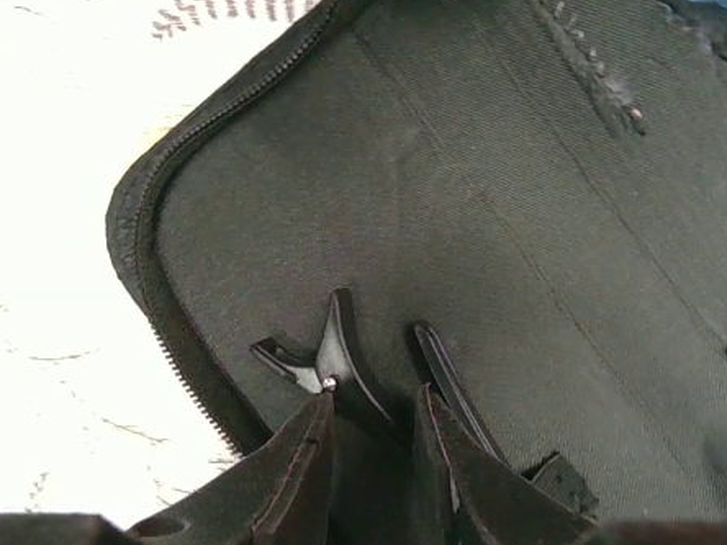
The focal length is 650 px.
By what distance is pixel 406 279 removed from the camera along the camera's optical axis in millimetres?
155

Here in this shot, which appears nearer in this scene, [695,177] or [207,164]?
[695,177]

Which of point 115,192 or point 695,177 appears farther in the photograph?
point 115,192

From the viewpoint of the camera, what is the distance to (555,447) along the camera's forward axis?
0.479 ft

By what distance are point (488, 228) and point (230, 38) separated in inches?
3.31

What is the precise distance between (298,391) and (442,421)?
0.051 m

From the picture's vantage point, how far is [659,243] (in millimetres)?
144

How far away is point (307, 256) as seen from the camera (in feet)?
0.531

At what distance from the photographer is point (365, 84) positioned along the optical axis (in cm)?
16.0

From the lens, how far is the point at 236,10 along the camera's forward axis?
0.173 meters

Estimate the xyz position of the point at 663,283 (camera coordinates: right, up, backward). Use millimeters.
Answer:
(68, -3, -143)

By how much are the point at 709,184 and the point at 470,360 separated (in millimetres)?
66

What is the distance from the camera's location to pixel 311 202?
0.531ft

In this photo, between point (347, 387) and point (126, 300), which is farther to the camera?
point (126, 300)

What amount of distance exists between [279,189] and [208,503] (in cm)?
9.6

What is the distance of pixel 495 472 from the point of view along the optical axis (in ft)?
0.311

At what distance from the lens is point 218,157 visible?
16.7cm

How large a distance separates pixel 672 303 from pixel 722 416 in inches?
1.09

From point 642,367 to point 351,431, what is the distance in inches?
2.74

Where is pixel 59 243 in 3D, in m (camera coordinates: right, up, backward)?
(-0.085, 0.008, -0.182)

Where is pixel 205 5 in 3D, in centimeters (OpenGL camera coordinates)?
(-4.1, 6.9, -17.4)
